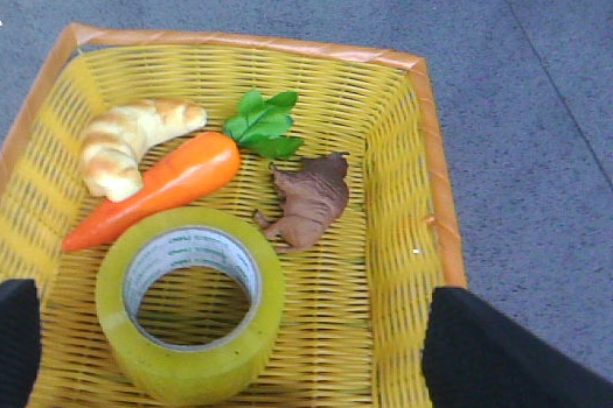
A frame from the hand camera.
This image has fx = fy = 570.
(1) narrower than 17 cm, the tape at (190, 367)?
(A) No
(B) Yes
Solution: (B)
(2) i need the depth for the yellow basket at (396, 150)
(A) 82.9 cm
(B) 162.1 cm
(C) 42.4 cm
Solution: (C)
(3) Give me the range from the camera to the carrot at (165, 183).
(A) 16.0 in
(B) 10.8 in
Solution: (A)
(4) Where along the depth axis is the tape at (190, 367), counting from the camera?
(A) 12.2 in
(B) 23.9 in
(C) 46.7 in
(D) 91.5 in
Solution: (A)
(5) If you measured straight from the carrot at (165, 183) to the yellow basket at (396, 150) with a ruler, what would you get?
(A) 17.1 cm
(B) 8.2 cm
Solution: (A)
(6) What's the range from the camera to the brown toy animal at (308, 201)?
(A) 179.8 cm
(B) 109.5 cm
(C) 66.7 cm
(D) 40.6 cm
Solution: (D)
